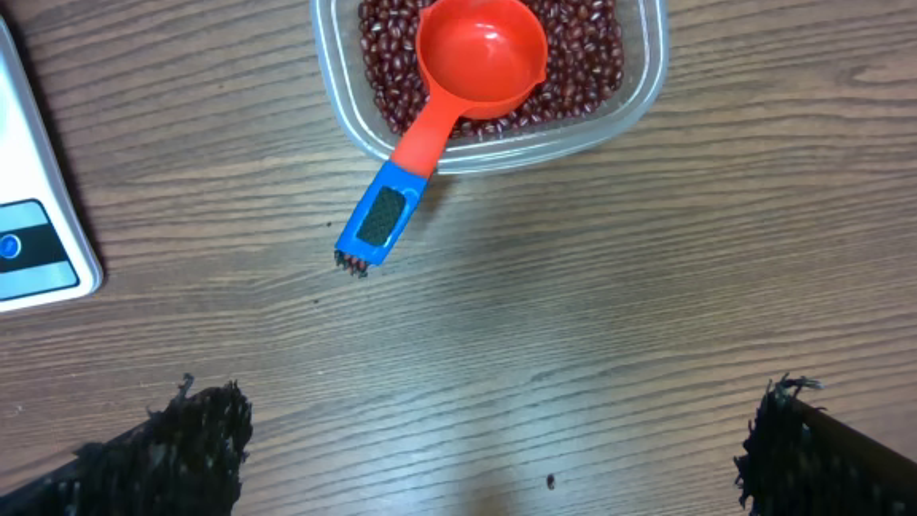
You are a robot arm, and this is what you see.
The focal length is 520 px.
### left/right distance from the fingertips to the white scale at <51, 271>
26.9cm to the left.

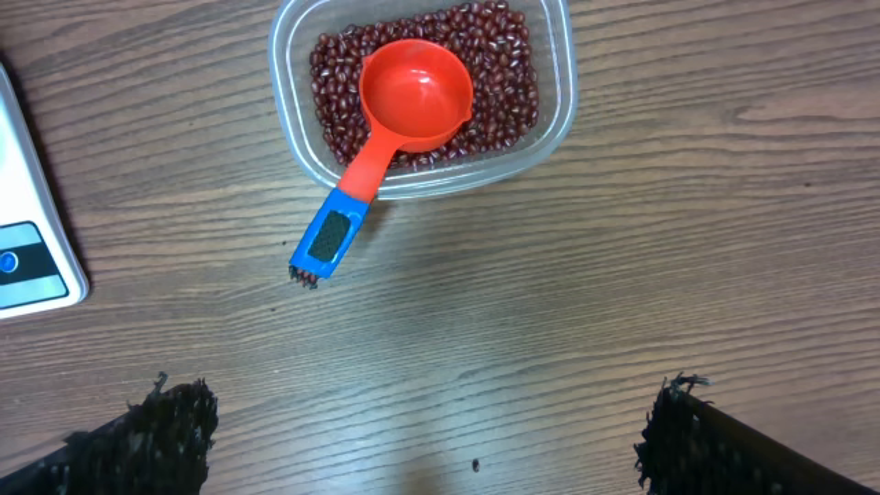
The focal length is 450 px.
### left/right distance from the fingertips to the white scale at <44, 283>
26.9cm to the left.

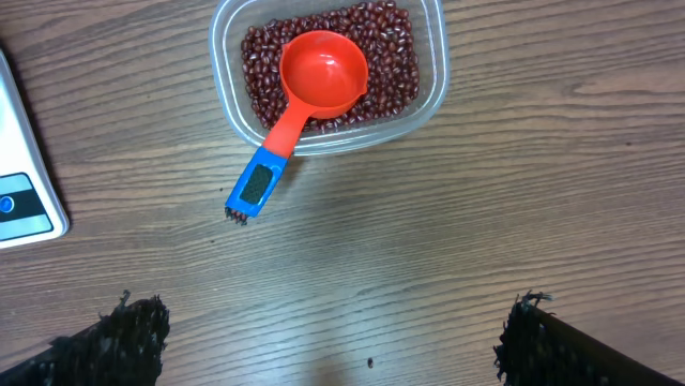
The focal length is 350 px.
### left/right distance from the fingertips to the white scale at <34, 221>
26.9cm to the left.

